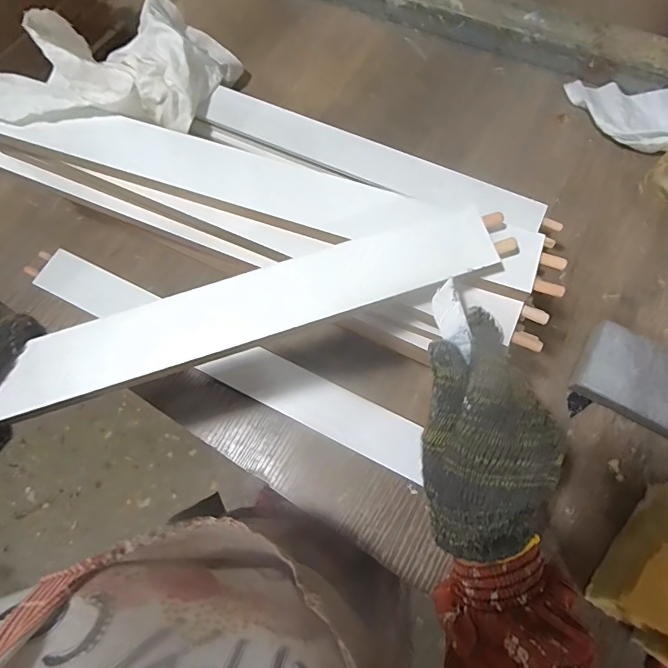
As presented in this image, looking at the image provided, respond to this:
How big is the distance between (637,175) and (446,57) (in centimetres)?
26.4

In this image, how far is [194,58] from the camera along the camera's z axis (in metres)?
0.444

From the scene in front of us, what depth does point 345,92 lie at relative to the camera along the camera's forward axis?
0.535m

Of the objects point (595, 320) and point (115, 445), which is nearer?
point (595, 320)

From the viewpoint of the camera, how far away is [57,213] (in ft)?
1.670

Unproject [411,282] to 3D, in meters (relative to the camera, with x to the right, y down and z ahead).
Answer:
(0.049, -0.033, 0.276)

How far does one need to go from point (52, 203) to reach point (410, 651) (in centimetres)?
61.4

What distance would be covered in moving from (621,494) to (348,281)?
315 mm

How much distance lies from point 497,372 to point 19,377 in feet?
0.956

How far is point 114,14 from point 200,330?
55.0cm

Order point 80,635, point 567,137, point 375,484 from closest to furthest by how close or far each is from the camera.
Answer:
1. point 80,635
2. point 375,484
3. point 567,137

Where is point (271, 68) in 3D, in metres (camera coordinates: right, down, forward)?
(-0.078, -0.337, 0.557)

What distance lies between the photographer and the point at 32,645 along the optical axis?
203 mm

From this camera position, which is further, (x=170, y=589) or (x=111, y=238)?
(x=111, y=238)

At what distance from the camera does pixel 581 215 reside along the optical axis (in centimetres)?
47.0

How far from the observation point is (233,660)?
0.218 metres

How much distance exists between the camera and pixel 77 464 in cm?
128.6

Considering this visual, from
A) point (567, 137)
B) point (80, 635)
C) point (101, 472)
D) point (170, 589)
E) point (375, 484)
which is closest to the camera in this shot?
point (80, 635)

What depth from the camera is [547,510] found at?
38.6cm

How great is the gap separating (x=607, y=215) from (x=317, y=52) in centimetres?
40.0

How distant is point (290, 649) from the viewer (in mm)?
230

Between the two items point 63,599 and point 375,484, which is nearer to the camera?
point 63,599

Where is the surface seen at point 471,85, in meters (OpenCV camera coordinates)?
(0.165, -0.298, 0.519)
